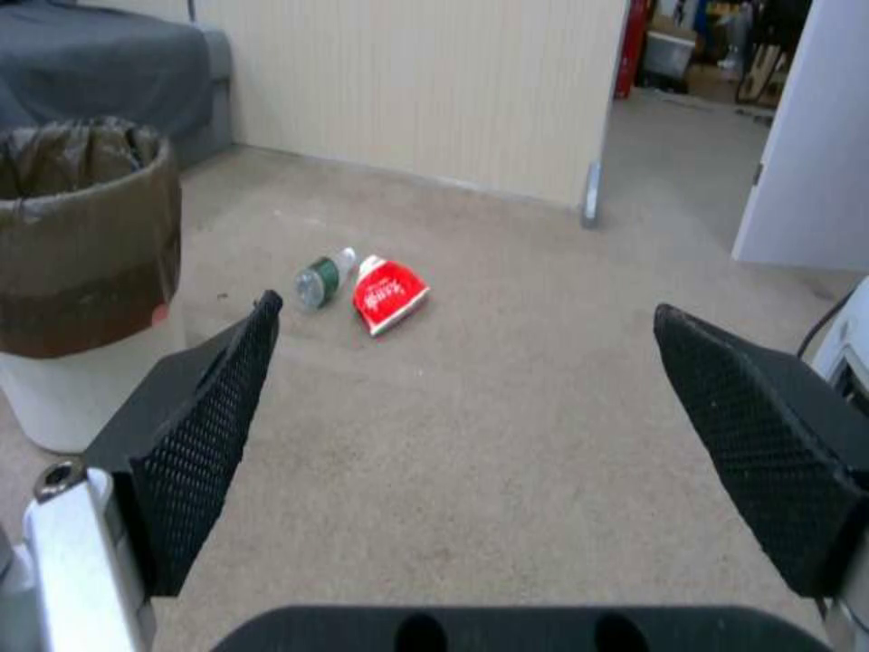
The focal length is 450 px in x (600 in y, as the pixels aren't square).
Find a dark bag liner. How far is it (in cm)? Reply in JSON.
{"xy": [86, 206], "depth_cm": 44.6}
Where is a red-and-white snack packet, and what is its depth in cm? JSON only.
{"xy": [390, 291], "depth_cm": 84.0}
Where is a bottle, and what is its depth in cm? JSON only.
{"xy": [318, 282], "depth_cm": 81.8}
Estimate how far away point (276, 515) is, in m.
0.52
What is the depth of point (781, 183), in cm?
112.2
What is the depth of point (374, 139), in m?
1.47
